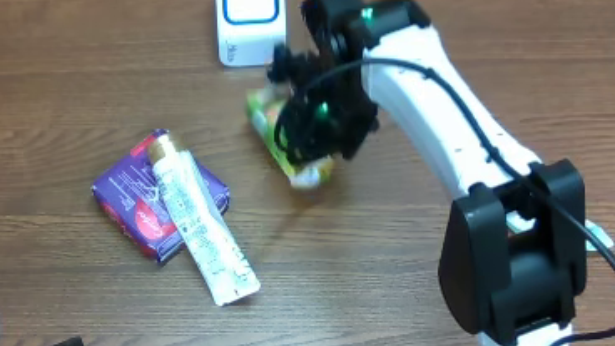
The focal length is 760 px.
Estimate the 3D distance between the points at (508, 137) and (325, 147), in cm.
26.0
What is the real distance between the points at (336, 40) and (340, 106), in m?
0.108
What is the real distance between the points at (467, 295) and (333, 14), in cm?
28.0
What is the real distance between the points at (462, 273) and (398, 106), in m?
0.156
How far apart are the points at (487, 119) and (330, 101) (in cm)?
21.4
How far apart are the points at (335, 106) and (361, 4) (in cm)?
13.7
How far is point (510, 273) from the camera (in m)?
0.555
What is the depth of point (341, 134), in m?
0.803
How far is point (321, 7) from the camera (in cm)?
74.9
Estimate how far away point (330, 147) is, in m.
0.808
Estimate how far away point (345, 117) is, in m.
0.772
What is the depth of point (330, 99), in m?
0.767
